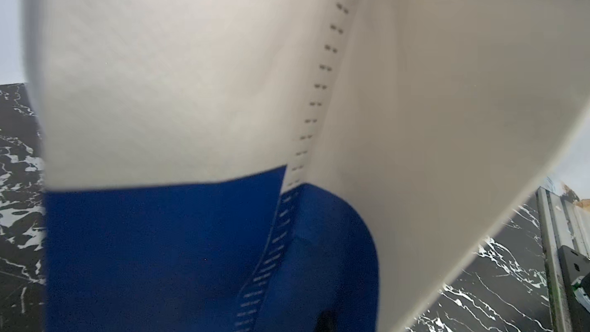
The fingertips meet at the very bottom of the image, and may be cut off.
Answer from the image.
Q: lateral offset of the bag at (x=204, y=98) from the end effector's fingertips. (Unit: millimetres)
Left 24 mm.
